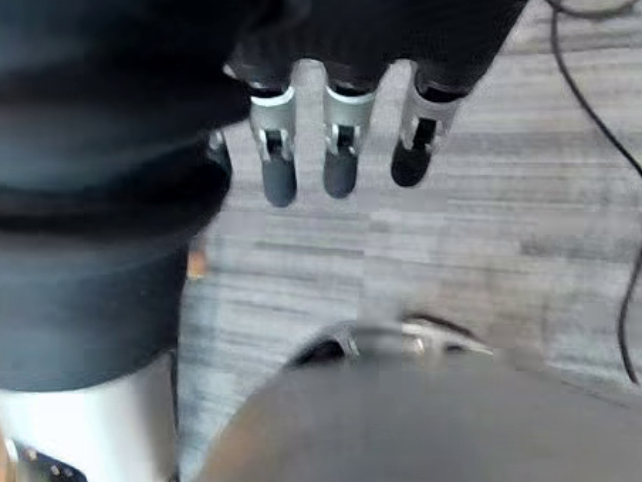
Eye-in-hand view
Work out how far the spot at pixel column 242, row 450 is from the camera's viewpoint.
13.3cm
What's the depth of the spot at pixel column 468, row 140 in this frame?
57.9cm
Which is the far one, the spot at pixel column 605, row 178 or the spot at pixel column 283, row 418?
the spot at pixel column 605, row 178
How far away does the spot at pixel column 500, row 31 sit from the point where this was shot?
8.0cm
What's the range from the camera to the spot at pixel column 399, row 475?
12.2cm
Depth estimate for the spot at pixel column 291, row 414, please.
14.2cm
